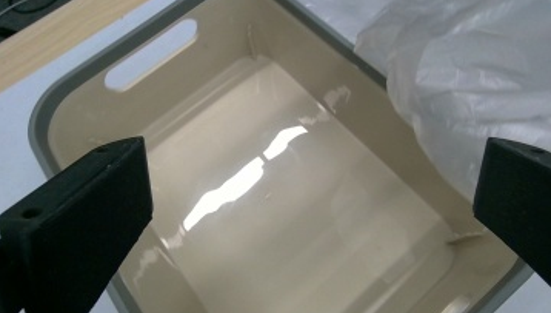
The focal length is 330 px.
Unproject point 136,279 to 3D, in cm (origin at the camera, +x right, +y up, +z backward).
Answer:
(-9.1, -8.1, -22.4)

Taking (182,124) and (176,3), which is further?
(182,124)

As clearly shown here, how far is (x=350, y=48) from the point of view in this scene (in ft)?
0.678

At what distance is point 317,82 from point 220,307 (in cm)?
18.5

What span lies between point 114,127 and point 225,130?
90 millimetres

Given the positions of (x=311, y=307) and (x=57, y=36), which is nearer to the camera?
(x=311, y=307)

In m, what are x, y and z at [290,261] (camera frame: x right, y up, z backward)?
(0.011, -0.076, -0.247)

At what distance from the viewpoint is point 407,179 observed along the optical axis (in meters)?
0.251

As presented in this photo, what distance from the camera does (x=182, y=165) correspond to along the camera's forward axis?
0.285m

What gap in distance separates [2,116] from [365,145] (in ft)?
1.144

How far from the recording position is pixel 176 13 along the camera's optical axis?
242 millimetres

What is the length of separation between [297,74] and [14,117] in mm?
279

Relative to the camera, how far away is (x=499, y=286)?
6.05 inches

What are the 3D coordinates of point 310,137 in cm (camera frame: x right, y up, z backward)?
(2.9, 1.6, -28.0)

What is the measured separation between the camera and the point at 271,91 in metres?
0.300

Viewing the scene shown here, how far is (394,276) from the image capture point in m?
0.234

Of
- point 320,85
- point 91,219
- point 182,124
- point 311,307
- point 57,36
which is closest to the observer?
point 91,219

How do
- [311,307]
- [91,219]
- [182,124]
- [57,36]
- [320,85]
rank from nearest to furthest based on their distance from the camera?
1. [91,219]
2. [311,307]
3. [320,85]
4. [182,124]
5. [57,36]

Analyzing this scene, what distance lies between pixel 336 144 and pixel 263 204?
7.7cm

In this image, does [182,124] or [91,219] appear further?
[182,124]

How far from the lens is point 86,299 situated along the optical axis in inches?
2.68

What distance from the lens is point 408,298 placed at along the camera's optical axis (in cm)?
22.8

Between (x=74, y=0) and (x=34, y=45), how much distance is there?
74mm
